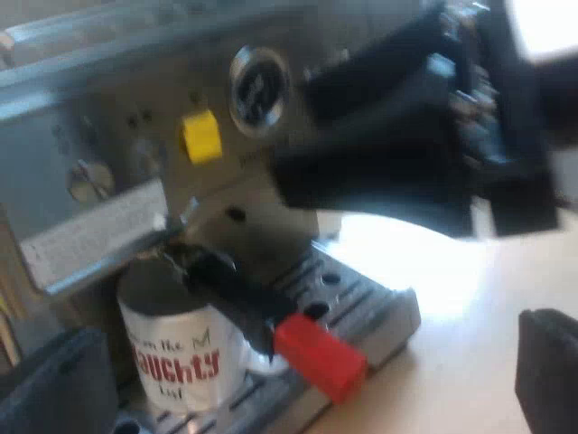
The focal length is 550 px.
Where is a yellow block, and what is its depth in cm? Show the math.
Pixel: (200, 136)
Edges: (194, 114), (209, 160)
Size in pixels = √((209 - 194)² + (160 - 114)²) = 48 px
Actual size ≈ 2.4 cm
Distance = focal length · actual size / size in pixels = 550 · 2.4 / 48 = 27.5 cm
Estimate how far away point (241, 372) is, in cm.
41.0
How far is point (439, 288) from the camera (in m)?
0.585
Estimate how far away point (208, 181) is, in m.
0.291
